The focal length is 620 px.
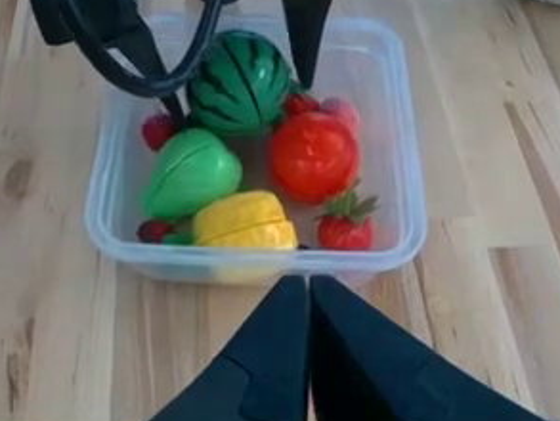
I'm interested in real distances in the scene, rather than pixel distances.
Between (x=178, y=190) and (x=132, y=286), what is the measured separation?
63 millimetres

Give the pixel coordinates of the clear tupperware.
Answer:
(392, 117)

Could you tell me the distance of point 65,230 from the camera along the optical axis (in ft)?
1.218

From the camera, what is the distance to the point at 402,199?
0.336 metres

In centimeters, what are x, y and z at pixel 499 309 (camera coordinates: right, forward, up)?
(12.4, 35.9, -5.5)

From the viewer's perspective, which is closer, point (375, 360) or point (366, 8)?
point (375, 360)

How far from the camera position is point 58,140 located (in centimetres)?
40.6

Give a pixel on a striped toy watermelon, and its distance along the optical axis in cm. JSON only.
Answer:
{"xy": [241, 77], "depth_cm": 34.5}

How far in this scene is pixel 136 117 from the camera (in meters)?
0.368

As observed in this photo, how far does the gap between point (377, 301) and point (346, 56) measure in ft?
0.507

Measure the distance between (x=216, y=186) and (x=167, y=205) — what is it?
30mm

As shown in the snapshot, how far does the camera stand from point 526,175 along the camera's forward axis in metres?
0.410

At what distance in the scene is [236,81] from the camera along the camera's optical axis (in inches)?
13.57

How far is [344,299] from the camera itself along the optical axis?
9.5 cm

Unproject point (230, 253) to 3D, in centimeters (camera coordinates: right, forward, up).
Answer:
(-2.5, 30.7, -2.1)

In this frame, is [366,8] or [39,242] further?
[366,8]

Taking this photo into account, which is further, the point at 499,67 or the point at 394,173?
the point at 499,67

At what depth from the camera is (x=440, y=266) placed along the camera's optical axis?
0.371 metres

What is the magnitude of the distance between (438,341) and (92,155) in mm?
241
